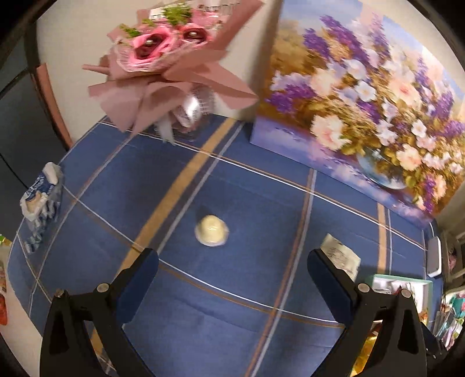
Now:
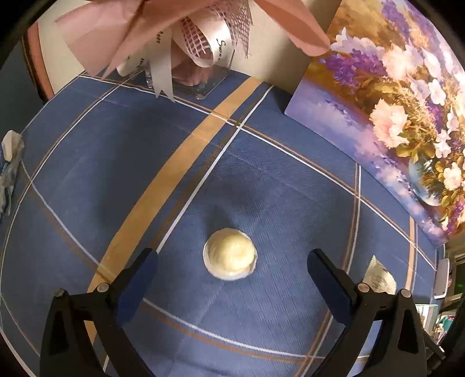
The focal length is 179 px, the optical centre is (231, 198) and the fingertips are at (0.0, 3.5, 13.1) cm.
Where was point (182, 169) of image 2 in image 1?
[182, 187]
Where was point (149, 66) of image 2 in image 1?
[156, 123]
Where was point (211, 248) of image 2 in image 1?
[199, 226]
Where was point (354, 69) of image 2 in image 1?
[290, 99]
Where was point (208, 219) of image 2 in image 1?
[197, 213]
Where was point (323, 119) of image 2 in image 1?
[278, 141]
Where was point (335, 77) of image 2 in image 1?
[278, 110]
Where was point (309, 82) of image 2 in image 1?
[262, 117]
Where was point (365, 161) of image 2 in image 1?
[319, 165]
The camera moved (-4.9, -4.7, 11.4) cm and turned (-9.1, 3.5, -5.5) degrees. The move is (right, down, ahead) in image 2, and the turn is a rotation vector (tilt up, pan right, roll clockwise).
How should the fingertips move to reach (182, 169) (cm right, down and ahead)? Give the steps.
Same point in image 1: (182, 187)
Lens distortion: small
With the camera's turn undone = (182, 187) rotated by (9.1, -3.5, 5.5) degrees = (171, 152)
Disparity in y = 152 - 169 = -17 px
Pixels from centre = 152 - 198 = -46 px
Depth = (focal length × move down - pixels from centre × move ahead) / disparity = (179 × (-4.7) - (-46) × 11.4) / (-17) = (-841.3 - (-524.4)) / (-17) = -316.9 / (-17) = 18.6 cm
Right of the camera ≈ -5.3 cm
Down from the camera ≈ -3.1 cm
Offset = (right, down, depth) - fingertips = (-5.3, -3.1, 18.6) - (0.0, 3.5, 13.1) = (-5.3, -6.6, 5.5) cm
Between the fingers? no
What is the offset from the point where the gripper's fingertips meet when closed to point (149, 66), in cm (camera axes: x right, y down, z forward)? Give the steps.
Same point in image 1: (156, 123)
Lens distortion: too large to triangulate
Estimated depth ≈ 15.0 cm
Right of the camera ≈ -9.7 cm
Down from the camera ≈ -15.4 cm
Offset = (right, down, depth) - fingertips = (-9.7, -15.4, 15.0) - (0.0, 3.5, 13.1) = (-9.7, -18.9, 1.9) cm
Between the fingers? no
